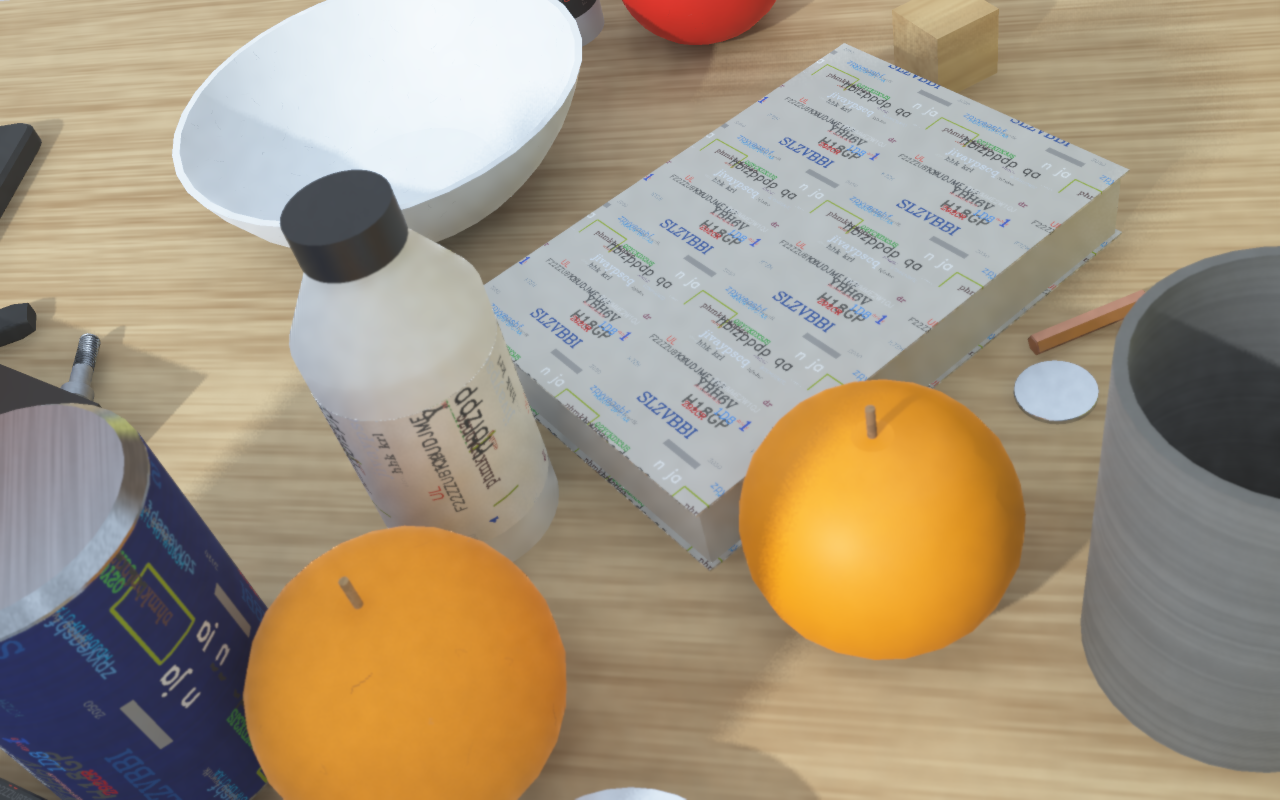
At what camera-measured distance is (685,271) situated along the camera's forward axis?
1.419 feet

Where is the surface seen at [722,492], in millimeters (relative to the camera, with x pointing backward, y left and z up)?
(-366, -24, -27)

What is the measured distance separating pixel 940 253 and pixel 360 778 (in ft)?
0.80

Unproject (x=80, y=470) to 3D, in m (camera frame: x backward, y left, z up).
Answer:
(-0.303, 0.134, -0.017)

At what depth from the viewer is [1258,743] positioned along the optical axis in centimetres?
30.2

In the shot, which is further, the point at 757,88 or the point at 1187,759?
the point at 757,88

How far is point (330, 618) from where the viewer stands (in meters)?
0.30

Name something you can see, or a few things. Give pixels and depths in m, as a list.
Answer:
- bolt [84,367]: 0.490 m
- coin [1056,392]: 0.401 m

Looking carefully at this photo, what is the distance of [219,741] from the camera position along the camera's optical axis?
337 millimetres

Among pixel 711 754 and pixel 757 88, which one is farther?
pixel 757 88

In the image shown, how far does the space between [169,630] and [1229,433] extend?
273 mm

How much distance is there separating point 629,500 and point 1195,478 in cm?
19.4

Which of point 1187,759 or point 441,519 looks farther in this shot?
point 441,519

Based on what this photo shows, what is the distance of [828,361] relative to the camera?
1.287 ft

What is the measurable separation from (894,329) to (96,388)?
1.013ft

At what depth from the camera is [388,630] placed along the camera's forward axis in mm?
298

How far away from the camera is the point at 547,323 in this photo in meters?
0.43

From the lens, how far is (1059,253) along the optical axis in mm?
426
